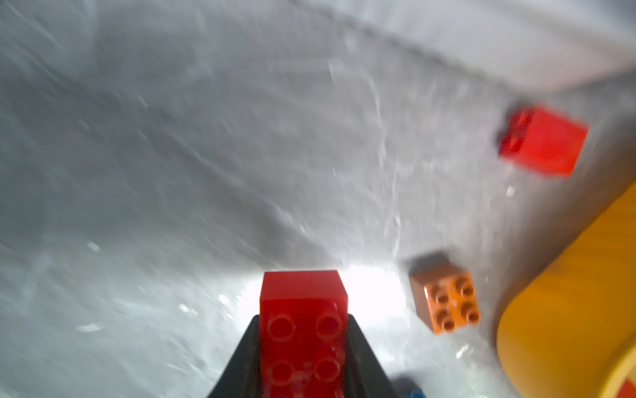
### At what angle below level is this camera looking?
About 84 degrees.

